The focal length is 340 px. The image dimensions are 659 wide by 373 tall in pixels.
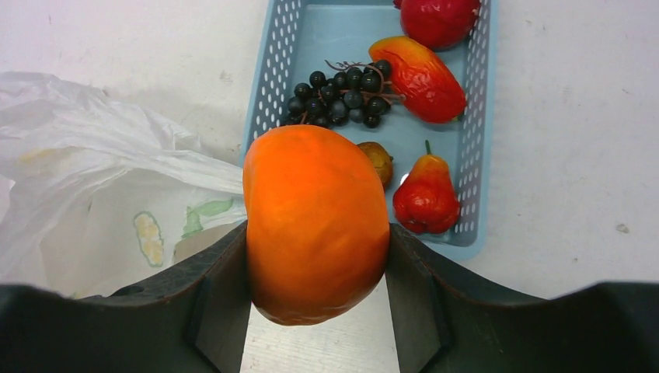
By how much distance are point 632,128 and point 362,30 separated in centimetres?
29.7

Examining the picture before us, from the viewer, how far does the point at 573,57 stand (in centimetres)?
35.4

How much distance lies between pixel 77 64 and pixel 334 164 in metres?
0.50

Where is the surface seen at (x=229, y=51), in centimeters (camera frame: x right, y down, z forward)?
(-12.2, -16.9, 42.2)

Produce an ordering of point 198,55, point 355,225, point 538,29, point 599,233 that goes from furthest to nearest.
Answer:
point 198,55 → point 538,29 → point 599,233 → point 355,225

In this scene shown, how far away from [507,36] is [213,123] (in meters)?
0.35

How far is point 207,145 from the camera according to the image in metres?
0.40

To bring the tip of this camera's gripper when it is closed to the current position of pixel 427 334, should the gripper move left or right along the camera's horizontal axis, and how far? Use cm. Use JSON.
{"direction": "right", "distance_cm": 2.8}

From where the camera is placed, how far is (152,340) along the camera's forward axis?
0.06m

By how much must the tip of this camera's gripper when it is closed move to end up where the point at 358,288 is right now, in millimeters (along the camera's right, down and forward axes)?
(14, 19, -27)

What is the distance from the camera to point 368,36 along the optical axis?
1.280 ft

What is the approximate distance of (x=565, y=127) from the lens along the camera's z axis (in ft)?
1.12

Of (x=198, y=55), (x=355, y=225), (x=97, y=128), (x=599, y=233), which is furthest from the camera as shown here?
(x=198, y=55)

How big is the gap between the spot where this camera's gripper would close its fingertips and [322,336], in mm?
236

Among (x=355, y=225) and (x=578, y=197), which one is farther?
(x=578, y=197)

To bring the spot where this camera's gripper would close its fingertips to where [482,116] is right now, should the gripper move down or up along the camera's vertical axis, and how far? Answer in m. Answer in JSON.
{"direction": "up", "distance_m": 0.077}

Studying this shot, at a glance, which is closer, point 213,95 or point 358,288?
point 358,288

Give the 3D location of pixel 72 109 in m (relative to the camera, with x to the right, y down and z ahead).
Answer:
(-0.220, -0.067, 0.288)

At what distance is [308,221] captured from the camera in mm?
112

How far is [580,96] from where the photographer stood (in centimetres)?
34.5

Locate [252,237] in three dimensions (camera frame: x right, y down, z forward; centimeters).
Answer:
(-2.6, 1.8, 11.8)

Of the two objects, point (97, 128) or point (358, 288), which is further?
point (97, 128)

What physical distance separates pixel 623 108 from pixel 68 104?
1.724 feet

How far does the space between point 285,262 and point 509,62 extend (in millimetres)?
367

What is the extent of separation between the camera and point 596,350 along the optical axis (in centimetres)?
3.7

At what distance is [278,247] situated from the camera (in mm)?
112

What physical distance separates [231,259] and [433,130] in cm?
30.4
